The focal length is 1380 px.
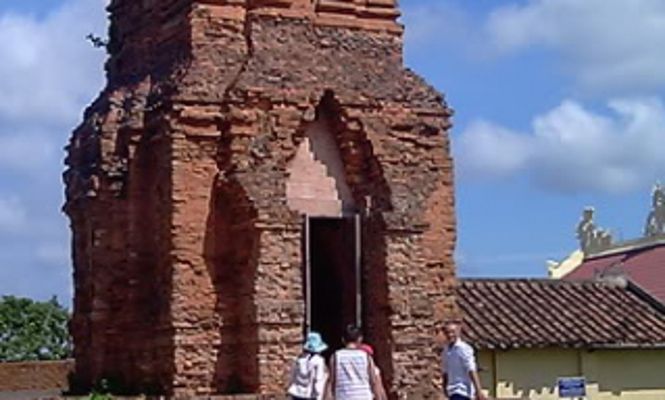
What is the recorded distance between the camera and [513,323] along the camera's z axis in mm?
24152

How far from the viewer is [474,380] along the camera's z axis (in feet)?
42.6

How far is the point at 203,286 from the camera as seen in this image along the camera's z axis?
18109 millimetres

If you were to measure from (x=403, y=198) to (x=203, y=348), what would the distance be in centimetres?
341

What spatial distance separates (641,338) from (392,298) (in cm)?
778

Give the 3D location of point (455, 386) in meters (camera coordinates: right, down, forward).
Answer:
(1.10, 1.69, 12.68)

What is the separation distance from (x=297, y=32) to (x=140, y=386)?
17.6 feet

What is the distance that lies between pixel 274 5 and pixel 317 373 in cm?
671

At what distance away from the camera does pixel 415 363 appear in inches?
730

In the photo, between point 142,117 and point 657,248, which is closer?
point 142,117

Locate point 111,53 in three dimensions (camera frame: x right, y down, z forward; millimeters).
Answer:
(-3541, -2364, 21951)

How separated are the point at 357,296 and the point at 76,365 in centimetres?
452

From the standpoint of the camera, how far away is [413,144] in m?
19.6

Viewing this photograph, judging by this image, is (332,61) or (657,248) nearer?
(332,61)

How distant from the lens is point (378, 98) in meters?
19.3

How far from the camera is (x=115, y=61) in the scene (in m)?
21.5

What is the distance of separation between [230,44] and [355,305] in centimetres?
398

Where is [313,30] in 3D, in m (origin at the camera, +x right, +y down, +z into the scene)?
(-0.27, -2.40, 19.57)

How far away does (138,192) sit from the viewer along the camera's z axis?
19.1m

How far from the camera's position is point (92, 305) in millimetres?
19405
